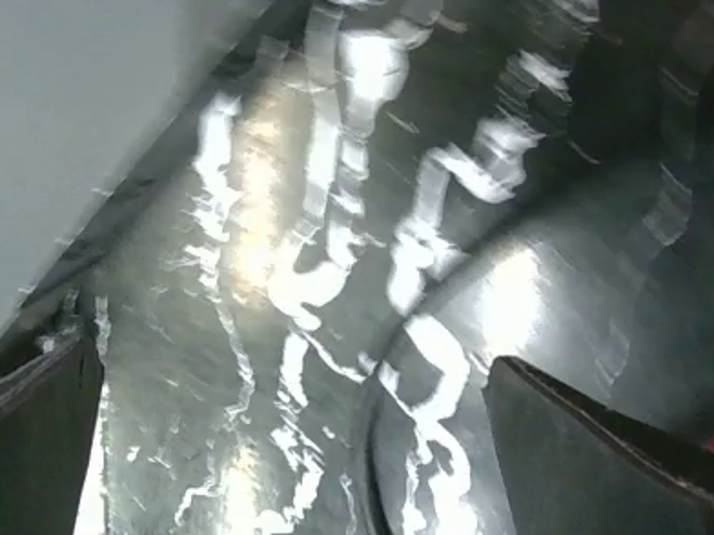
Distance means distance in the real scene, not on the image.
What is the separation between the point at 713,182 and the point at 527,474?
0.106 m

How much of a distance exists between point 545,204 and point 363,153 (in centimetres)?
5.3

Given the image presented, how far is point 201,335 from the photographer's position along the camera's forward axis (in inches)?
9.81

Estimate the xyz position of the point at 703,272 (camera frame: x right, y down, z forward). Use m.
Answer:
(0.092, 0.001, 0.198)

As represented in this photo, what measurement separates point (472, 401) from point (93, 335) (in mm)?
141

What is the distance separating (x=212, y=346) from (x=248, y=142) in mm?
76

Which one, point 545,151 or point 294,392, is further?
point 294,392

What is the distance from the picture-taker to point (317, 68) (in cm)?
20.4

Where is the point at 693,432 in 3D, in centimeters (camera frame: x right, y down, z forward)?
(9.8, 4.8, 21.5)

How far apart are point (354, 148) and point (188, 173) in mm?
56

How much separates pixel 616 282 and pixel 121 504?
21.6cm

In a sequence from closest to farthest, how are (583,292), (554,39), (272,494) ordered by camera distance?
(554,39), (583,292), (272,494)

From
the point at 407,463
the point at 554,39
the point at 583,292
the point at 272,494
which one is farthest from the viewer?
the point at 272,494

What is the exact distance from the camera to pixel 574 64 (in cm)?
18.8

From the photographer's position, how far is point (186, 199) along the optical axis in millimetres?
231

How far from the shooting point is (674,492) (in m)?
0.079

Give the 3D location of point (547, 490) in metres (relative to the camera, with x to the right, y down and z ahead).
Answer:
(0.030, 0.035, 0.115)

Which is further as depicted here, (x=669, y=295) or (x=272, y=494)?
(x=272, y=494)

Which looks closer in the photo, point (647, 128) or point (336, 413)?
point (647, 128)

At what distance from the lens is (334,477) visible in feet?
0.842

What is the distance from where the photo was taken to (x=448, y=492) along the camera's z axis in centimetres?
24.6

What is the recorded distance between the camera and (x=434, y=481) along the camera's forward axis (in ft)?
0.806

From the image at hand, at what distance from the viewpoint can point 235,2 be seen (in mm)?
159
